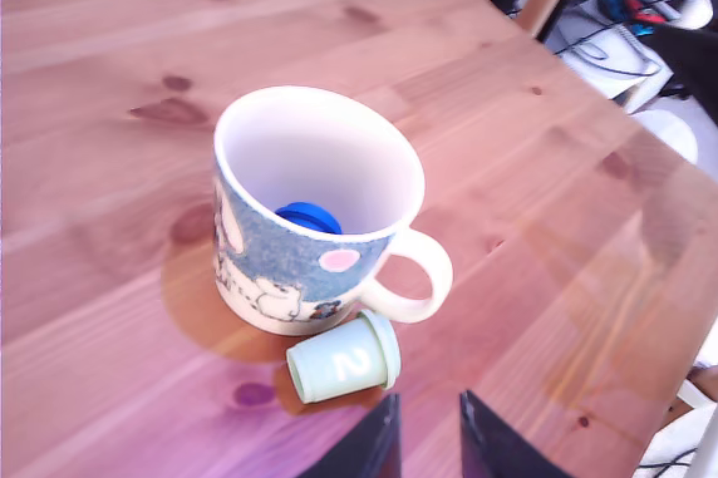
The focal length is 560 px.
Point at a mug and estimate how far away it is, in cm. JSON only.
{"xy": [291, 144], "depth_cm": 25.8}
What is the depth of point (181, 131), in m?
0.312
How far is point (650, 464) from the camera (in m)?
1.208
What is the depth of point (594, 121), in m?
0.480
